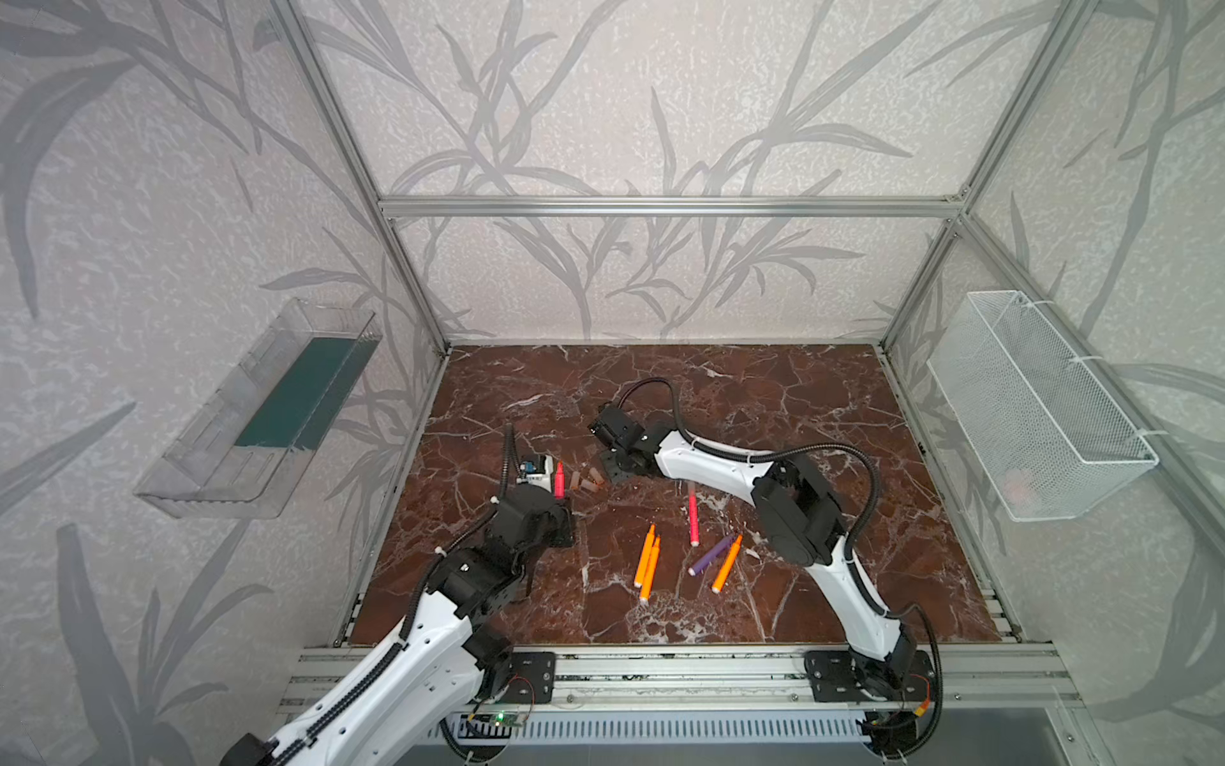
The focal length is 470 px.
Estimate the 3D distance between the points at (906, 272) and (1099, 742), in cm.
90.7
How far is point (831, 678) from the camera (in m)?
0.750
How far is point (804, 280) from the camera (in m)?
1.141
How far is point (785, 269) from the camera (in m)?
1.118
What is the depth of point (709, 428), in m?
1.073
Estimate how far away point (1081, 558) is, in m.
0.737
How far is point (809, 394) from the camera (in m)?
1.142
